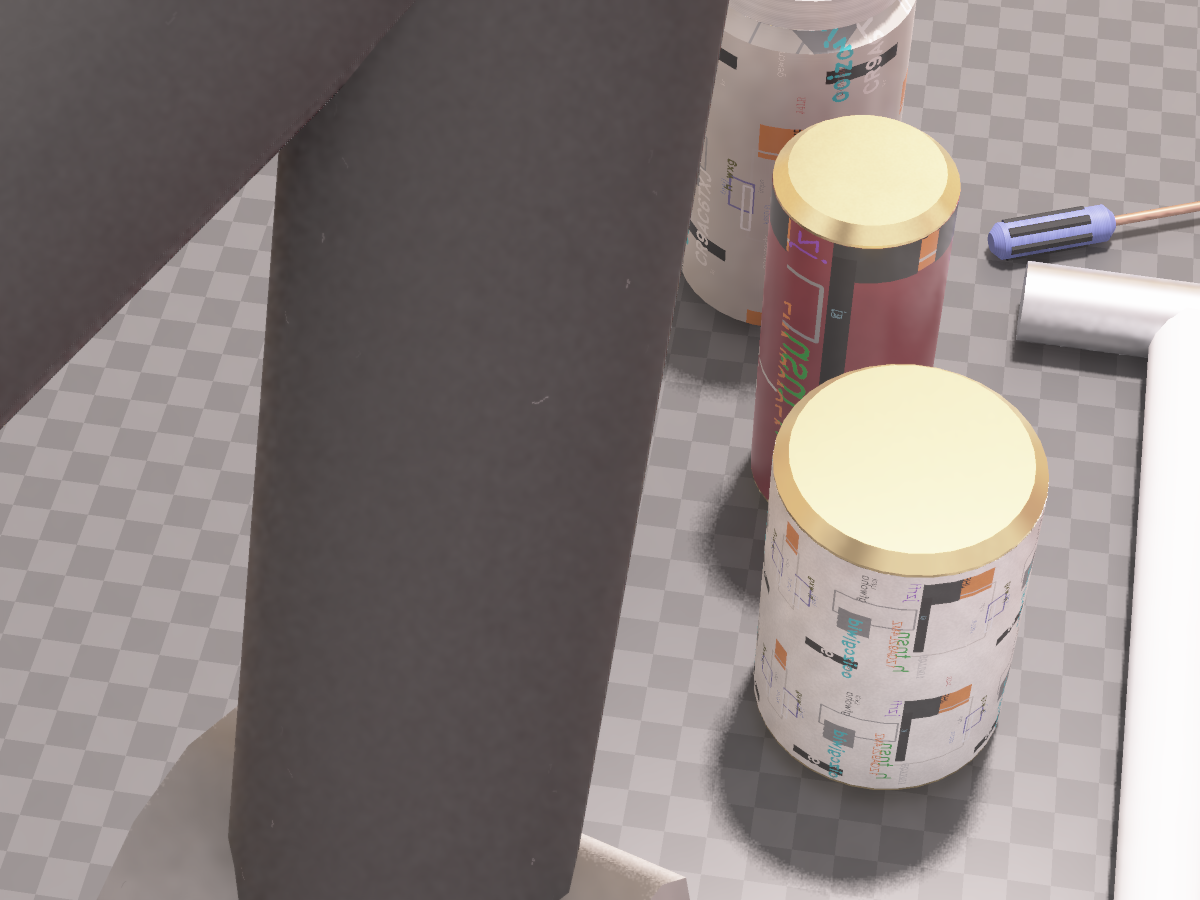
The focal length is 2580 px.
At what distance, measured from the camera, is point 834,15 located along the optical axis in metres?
0.76

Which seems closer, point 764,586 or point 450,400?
point 450,400

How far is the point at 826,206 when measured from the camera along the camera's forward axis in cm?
71.8

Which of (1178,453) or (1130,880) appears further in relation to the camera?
(1178,453)

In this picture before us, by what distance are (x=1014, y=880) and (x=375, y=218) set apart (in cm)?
38.8

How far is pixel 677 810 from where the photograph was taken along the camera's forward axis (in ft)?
2.45

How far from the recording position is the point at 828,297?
0.73 m

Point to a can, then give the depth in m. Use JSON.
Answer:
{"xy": [850, 261], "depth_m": 0.719}

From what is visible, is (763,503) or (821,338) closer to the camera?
(821,338)

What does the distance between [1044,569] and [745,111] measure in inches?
6.69

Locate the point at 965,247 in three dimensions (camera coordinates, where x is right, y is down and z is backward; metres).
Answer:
(0.127, -0.070, -0.896)

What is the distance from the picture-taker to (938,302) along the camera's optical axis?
0.75 metres

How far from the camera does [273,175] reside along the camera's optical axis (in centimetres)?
91.8

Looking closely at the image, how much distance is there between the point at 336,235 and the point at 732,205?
0.42m

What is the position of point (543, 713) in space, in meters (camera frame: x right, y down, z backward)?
(-0.010, 0.049, -0.476)

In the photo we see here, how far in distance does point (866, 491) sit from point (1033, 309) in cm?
18.9

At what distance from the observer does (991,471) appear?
2.255 feet

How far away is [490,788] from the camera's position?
48.0cm
